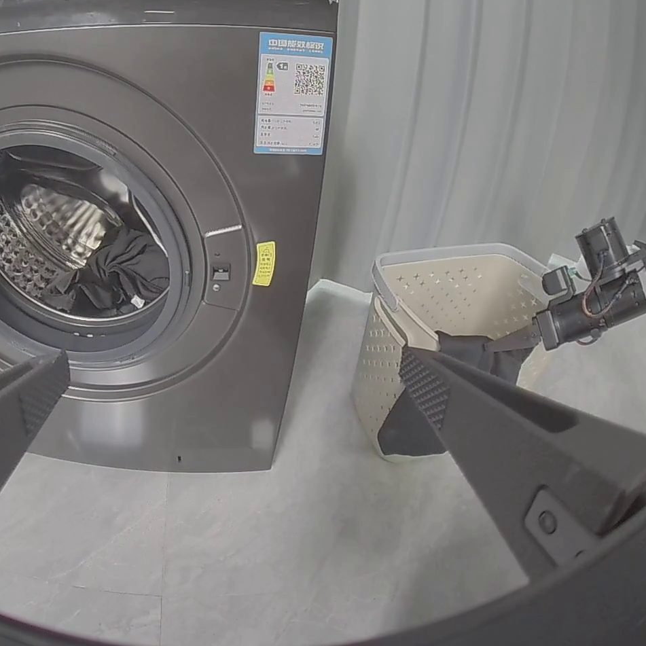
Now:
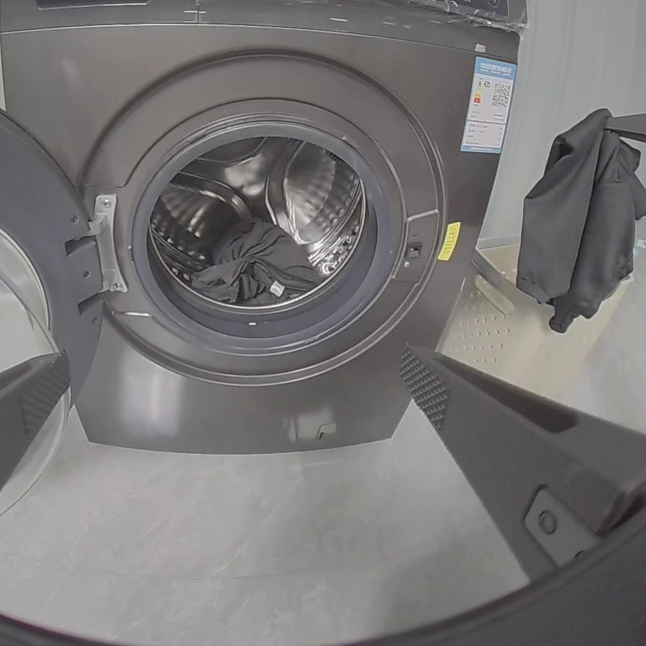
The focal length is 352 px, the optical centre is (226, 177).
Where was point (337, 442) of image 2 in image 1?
[201, 467]
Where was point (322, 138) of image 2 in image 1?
[76, 145]
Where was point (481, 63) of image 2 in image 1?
[269, 40]
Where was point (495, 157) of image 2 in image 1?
[315, 159]
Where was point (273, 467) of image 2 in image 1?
[137, 484]
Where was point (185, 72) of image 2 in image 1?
out of view
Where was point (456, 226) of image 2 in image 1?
[270, 246]
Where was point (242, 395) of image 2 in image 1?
[78, 406]
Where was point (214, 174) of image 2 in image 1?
[84, 180]
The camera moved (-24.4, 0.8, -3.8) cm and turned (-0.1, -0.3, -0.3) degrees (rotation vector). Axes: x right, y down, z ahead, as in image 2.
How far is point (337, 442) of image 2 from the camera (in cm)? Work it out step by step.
In image 1: (201, 467)
Lens distortion: too large to triangulate
Estimated depth ≈ 54.6 cm
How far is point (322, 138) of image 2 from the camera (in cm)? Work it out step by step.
In image 1: (76, 145)
Lens distortion: too large to triangulate
Estimated depth ≈ 36.3 cm
